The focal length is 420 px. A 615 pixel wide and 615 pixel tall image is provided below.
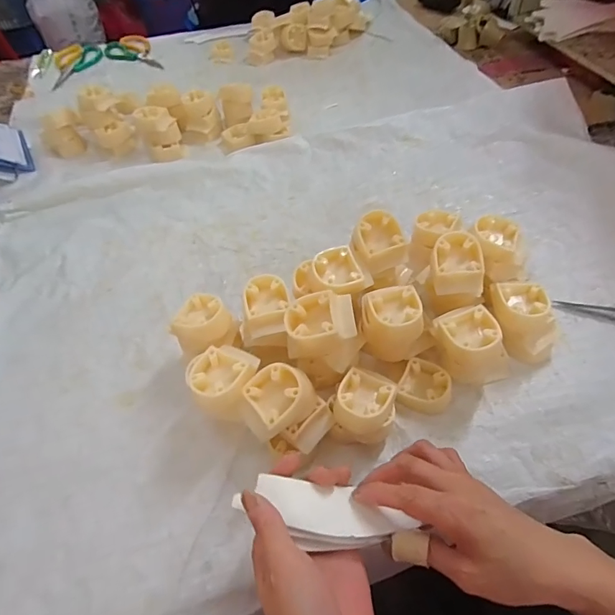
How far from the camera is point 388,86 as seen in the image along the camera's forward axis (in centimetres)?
82.2

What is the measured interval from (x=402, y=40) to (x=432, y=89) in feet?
0.761

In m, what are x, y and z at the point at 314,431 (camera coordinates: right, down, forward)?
(0.007, 0.114, 0.381)

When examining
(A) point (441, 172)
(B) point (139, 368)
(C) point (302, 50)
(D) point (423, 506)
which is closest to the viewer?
(D) point (423, 506)

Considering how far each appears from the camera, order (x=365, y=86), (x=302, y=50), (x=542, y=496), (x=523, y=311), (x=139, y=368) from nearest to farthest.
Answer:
1. (x=542, y=496)
2. (x=523, y=311)
3. (x=139, y=368)
4. (x=365, y=86)
5. (x=302, y=50)

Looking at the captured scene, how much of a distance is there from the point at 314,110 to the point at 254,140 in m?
0.142

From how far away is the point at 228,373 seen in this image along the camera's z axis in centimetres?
37.0

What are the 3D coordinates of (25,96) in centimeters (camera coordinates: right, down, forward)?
(-60.7, -45.5, 89.7)

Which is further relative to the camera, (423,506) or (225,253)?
(225,253)

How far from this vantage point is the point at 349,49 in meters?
0.944

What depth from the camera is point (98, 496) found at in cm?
38.4

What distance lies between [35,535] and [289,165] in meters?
0.565

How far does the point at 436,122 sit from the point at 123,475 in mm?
691

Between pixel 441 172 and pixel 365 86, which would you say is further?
pixel 365 86

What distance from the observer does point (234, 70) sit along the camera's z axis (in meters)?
0.914

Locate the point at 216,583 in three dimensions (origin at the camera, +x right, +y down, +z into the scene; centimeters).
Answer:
(-7.4, 22.7, 34.2)

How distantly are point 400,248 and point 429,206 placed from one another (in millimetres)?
213

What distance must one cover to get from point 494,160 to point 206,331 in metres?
0.534

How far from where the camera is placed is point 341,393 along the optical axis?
368 millimetres

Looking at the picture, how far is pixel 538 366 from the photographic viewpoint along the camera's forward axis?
43.4 centimetres

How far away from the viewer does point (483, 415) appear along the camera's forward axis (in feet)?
1.321

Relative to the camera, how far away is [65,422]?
430 mm

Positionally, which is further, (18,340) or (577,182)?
(577,182)
